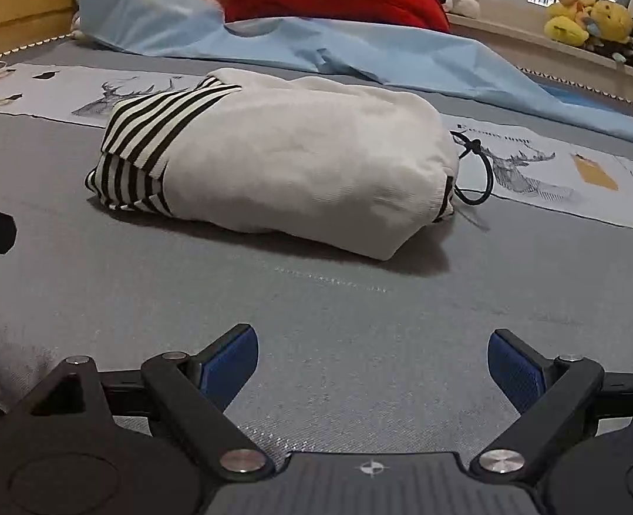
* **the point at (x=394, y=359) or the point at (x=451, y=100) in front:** point at (x=394, y=359)
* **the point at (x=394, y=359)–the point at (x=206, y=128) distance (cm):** 23.7
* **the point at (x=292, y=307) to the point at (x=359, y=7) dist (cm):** 89.6
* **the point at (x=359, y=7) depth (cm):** 93.3
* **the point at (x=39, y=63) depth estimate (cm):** 89.7
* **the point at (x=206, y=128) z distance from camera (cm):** 35.3
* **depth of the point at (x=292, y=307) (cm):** 30.1
